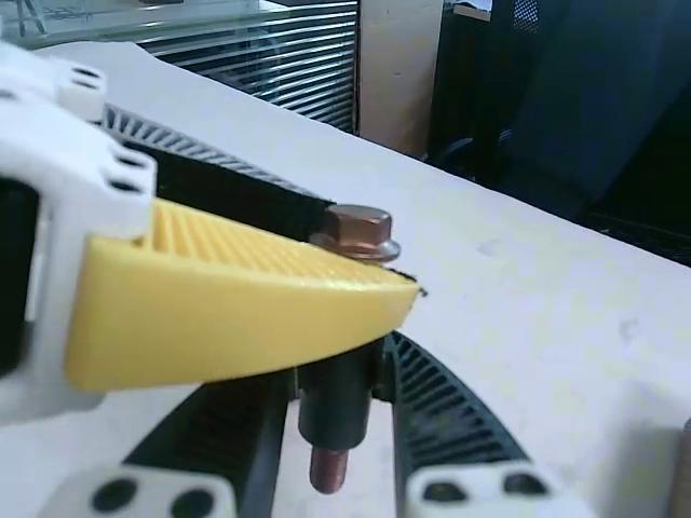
Input: Checking: how far is the surface at x=54, y=393 from my camera right now (inches)? Format: JSON
Output: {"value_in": 2.8}
Input: hey which is further back, the surface at x=132, y=311 or the surface at x=640, y=432
Format: JSON
Output: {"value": "surface at x=640, y=432"}
Input: Is the surface at x=45, y=313 more distant from the camera than 5 in? Format: JSON
Output: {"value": false}
Input: What's the spatial distance between the surface at x=640, y=432 and the surface at x=132, y=311 (inches)? Format: JSON
Output: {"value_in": 11.4}
Input: Estimate the camera's range to the surface at x=248, y=158. Give it in inches. Format: JSON
Output: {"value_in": 19.4}
Input: Could you tell me how far apart the surface at x=292, y=60 and the surface at x=636, y=59 really are (inches)? Format: JSON
Output: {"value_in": 37.2}
Input: Does the surface at x=636, y=59 fall at a range of less than 8 in from the camera? Format: JSON
Output: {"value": false}
